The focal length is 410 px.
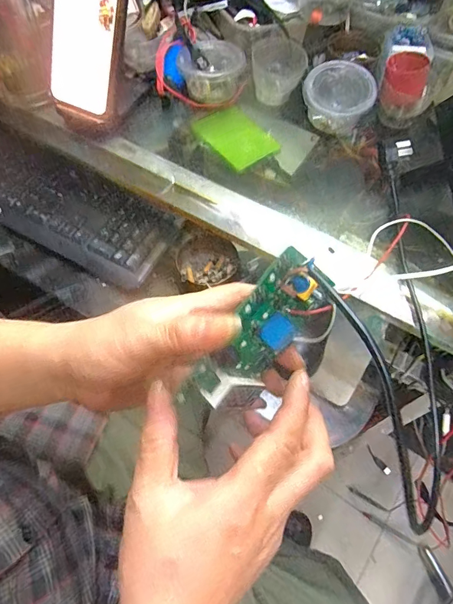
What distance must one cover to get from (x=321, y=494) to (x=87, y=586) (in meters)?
0.861

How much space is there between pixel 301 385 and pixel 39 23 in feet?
1.739

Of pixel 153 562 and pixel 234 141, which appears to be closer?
pixel 153 562

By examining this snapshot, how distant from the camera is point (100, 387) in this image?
26.8cm

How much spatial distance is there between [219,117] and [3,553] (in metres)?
0.497

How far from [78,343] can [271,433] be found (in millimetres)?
132

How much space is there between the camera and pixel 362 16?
1.692ft

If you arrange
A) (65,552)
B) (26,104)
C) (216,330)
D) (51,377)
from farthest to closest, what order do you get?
(26,104)
(65,552)
(51,377)
(216,330)

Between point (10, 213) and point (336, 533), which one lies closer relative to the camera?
point (10, 213)

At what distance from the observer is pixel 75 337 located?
0.268 metres

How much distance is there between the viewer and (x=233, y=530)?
0.724ft

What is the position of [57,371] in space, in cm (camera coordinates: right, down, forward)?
(-10.9, 4.5, 26.7)

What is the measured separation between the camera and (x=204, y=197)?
0.444m

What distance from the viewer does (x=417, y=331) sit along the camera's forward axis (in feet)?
1.234

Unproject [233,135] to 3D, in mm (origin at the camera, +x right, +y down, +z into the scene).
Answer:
(8, -207, 515)

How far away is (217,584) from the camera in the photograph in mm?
222

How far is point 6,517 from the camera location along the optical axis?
292 mm

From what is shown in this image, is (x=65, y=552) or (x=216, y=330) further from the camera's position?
(x=65, y=552)

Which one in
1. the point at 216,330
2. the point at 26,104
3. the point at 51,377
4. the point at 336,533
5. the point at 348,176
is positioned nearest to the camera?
the point at 216,330

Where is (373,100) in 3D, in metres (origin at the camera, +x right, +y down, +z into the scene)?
(0.162, -0.222, 0.457)

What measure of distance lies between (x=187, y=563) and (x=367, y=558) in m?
1.029

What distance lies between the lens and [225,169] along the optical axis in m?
0.508

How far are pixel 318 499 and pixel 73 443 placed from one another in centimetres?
80.7
